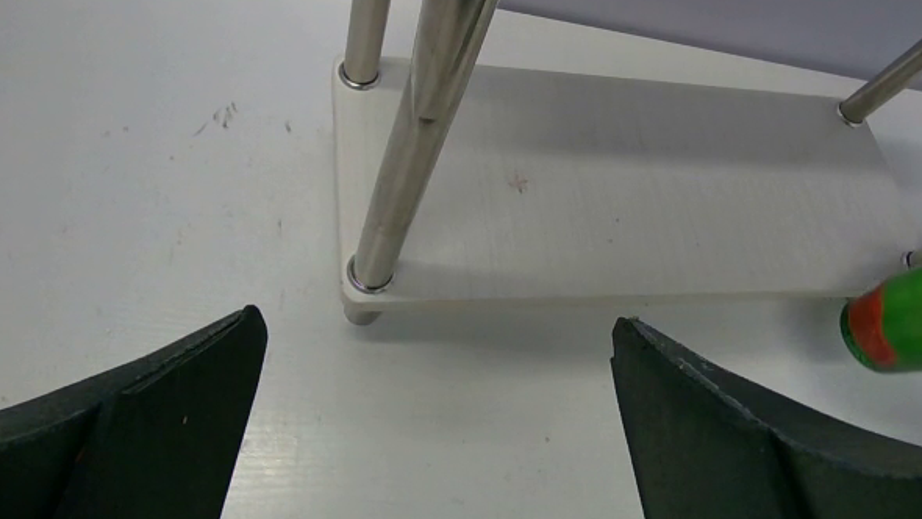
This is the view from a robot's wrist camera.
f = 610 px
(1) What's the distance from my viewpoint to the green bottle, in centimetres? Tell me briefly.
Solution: 40.7 centimetres.
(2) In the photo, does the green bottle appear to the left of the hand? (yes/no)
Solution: No
